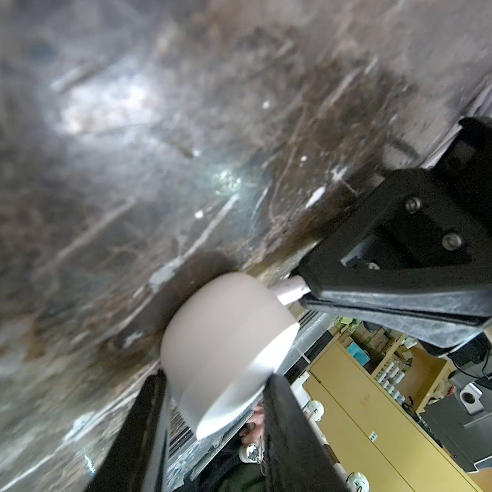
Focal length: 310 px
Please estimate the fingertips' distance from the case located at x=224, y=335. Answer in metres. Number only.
0.027
